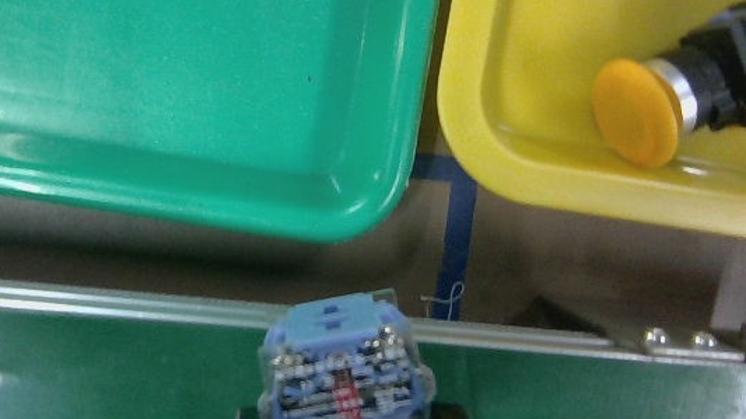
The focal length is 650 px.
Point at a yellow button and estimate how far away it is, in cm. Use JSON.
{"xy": [636, 104], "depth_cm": 21.5}
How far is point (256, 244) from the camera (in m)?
0.245
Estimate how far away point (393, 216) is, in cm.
24.5
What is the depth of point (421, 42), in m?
0.212
